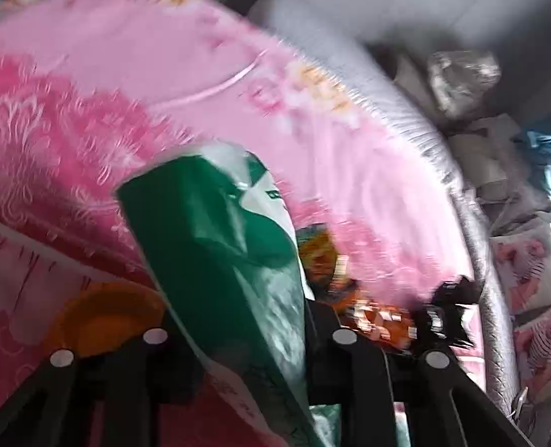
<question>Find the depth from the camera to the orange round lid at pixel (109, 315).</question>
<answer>approx. 4.9 inches</answer>
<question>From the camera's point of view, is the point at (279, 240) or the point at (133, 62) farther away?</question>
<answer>the point at (133, 62)</answer>
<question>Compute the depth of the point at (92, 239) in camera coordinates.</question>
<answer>approx. 5.8 inches</answer>
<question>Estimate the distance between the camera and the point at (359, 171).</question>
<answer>approx. 14.1 inches</answer>
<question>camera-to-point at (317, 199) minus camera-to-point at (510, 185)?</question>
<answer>approx. -41.5 inches</answer>
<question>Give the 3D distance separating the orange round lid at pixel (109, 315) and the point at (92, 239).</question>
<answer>approx. 1.8 inches</answer>
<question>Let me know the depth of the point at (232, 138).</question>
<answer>approx. 10.0 inches</answer>
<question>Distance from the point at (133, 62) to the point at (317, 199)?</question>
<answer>approx. 8.1 inches</answer>
